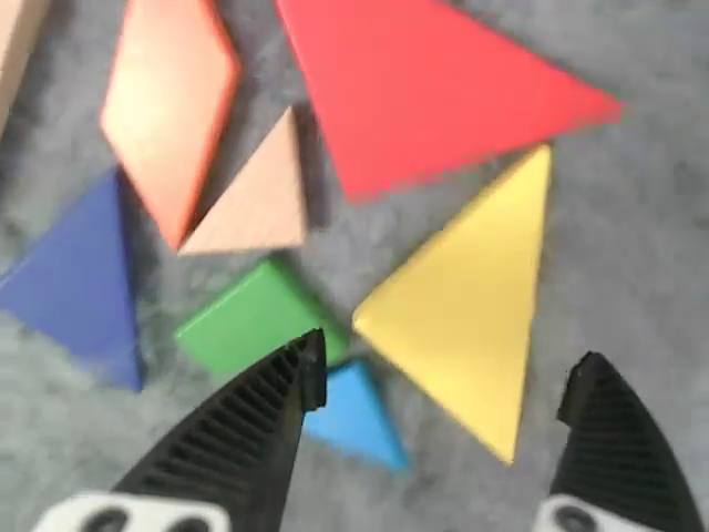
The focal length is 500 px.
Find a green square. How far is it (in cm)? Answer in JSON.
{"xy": [249, 321], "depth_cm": 14.1}
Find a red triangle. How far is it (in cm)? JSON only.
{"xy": [420, 89], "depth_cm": 12.0}
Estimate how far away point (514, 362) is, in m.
0.15
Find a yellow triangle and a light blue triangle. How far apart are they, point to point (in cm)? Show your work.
Yellow triangle: pixel (465, 288), depth ≈ 14.0 cm
Light blue triangle: pixel (356, 416), depth ≈ 15.1 cm
Difference in the image plane ≈ 5.0 cm
Depth difference = 15.1 − 14.0 = 1.1 cm
Total distance = √(difference in the image plane² + depth difference²) = √(5.0² + 1.1²) = 5.1 cm
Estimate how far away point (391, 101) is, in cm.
12.1
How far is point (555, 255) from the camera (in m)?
0.14
